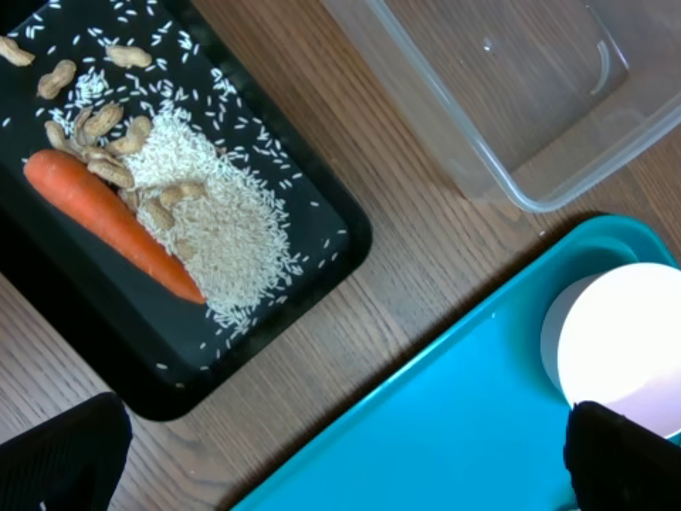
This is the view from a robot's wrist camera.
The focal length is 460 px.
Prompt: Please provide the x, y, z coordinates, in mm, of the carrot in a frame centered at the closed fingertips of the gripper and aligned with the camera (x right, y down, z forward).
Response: [-169, -74, 184]

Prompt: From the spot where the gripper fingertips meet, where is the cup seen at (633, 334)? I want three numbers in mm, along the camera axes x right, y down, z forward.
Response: [207, 23, 237]

